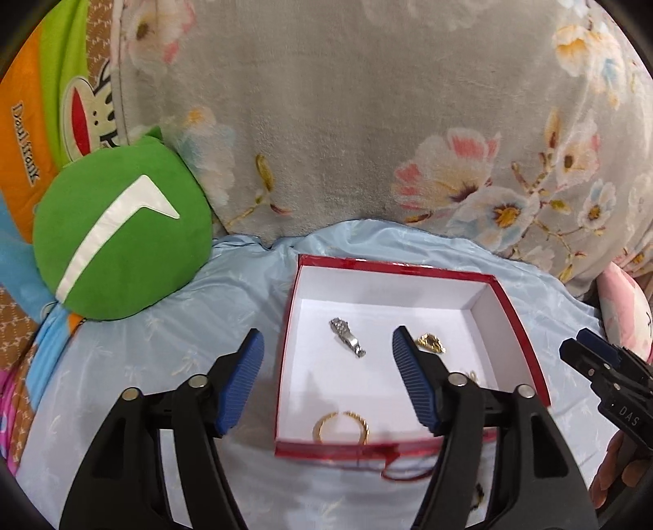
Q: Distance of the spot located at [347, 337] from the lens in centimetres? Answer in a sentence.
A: Seen from the camera, the spot located at [347, 337] lies at a depth of 34.4 cm.
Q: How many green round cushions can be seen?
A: There is one green round cushion.
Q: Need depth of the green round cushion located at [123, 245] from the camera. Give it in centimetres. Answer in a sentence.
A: As far as I can tell, the green round cushion located at [123, 245] is 29.2 cm from the camera.
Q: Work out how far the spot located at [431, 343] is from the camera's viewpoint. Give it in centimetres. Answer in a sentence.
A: As far as I can tell, the spot located at [431, 343] is 34.6 cm from the camera.
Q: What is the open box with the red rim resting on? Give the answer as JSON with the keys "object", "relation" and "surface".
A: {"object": "open box with red rim", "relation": "on", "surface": "light blue sheet"}
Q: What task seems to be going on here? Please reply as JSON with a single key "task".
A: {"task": "picking up or placing small jewelry-like items in an open box with grippers"}
